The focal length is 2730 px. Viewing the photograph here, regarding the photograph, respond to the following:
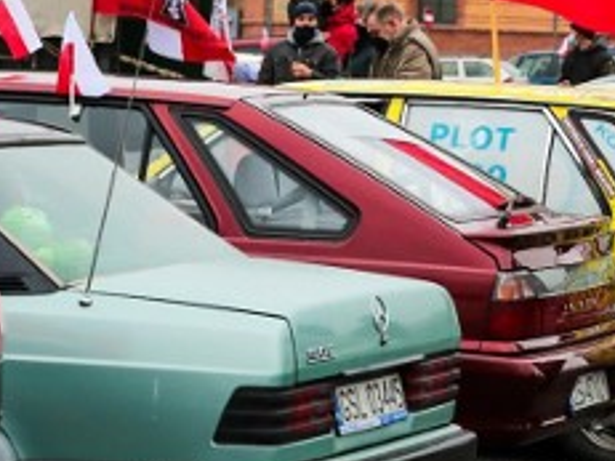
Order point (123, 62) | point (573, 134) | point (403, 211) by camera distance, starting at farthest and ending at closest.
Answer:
point (123, 62) > point (573, 134) > point (403, 211)

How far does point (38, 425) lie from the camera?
7.44 meters

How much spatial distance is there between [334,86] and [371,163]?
95.3 inches

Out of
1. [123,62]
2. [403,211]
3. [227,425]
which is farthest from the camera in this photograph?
[123,62]

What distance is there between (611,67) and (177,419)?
1295 cm

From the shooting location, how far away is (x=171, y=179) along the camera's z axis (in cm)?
994

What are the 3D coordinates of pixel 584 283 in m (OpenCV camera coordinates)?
(1.03, 0.20, 10.18)

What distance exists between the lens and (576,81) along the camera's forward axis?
1942 cm

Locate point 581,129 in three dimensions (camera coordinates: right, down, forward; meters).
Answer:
(1.18, -0.44, 11.73)

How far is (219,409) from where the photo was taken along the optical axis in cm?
728

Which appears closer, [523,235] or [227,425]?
[227,425]

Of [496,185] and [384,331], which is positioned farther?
[496,185]

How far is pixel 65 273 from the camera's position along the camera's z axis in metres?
7.78

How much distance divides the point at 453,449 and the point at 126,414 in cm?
124

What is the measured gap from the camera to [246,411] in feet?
23.9

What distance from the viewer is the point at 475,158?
38.9 feet

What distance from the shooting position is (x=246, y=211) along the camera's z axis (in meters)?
9.84

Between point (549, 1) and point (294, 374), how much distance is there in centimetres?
713

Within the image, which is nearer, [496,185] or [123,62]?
[496,185]

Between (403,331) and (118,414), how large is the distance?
3.34ft

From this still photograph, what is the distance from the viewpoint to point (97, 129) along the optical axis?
33.9 ft

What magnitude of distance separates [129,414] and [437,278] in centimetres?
250

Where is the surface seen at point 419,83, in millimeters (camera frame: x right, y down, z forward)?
(497, -652, 12160)
